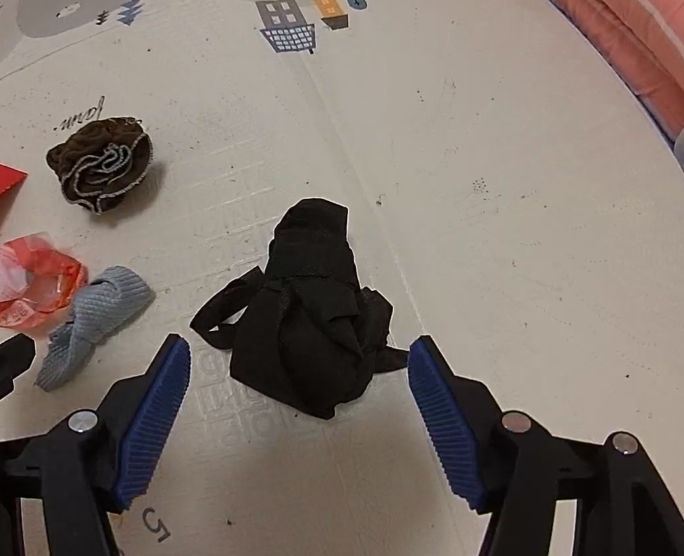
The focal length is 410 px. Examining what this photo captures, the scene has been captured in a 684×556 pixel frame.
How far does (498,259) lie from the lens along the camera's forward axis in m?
0.29

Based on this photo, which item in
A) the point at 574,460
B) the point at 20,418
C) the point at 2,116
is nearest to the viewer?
the point at 574,460

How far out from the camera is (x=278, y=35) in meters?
0.36

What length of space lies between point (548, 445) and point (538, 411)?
216 mm

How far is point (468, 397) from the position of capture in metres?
0.09

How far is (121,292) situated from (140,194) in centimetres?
9.8

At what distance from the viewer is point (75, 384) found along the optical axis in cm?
24.9

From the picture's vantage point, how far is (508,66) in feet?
1.20

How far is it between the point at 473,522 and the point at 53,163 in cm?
42.3

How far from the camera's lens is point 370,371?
0.764ft

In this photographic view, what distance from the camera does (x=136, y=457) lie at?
69 millimetres

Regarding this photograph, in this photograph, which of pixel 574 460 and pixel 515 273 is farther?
pixel 515 273

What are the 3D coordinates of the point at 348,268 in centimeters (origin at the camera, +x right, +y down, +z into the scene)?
(0.4, -0.5, 22.8)

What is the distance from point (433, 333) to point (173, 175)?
239 mm

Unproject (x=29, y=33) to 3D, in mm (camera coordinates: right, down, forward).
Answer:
(-458, -357, 382)

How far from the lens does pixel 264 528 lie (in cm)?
22.8

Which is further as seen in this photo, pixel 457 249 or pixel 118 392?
pixel 457 249

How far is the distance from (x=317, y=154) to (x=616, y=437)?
29.0cm

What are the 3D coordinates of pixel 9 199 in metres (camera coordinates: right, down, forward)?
(-0.327, -0.071, 0.295)

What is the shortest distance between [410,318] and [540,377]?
11.0 cm

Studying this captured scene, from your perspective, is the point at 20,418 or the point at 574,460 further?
the point at 20,418

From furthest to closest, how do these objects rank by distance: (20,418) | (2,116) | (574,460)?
(2,116) > (20,418) > (574,460)

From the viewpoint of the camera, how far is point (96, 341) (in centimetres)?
26.0
